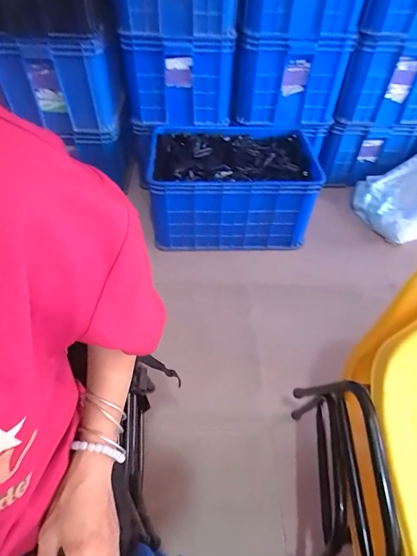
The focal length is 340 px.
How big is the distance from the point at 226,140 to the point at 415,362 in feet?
3.266

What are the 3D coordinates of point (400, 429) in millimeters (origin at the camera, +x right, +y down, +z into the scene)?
(355, 280, 619)

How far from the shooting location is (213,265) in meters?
1.262

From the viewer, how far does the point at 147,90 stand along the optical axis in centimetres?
121.5

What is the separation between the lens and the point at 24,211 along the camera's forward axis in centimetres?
17.8

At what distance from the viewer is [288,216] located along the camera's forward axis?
1165 millimetres

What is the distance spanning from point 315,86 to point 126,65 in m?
0.664

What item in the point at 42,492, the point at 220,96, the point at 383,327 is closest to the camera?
the point at 42,492

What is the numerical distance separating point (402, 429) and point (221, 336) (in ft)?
1.994

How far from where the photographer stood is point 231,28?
108.2 cm

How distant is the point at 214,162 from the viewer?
1.163 metres

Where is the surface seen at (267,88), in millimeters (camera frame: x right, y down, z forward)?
(214, -686, 1223)

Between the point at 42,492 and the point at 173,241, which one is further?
the point at 173,241

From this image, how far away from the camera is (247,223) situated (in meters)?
1.193

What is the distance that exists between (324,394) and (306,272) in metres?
0.755

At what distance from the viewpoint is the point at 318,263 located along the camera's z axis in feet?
4.504

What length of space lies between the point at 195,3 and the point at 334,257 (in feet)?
3.368

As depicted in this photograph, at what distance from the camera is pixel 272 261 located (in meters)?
1.347

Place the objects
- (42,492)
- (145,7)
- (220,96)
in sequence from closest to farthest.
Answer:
(42,492)
(145,7)
(220,96)

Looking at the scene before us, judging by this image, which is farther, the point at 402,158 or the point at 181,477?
the point at 402,158

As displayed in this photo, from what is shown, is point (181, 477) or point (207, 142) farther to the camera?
point (207, 142)

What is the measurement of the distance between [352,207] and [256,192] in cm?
63.7

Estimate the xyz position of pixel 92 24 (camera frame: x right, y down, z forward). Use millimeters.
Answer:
(-351, -769, 1034)
